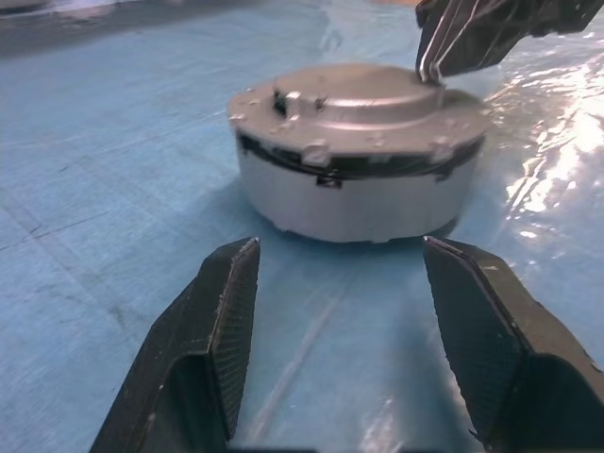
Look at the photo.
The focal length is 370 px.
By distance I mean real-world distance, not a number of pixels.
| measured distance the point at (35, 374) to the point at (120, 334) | 2.3 cm |
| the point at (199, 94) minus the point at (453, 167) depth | 15.1 cm |
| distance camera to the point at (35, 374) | 10.0 cm |
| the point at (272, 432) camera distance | 8.8 cm |
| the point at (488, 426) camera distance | 7.3 cm |
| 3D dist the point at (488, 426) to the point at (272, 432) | 4.8 cm |
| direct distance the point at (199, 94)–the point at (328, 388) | 23.2 cm |
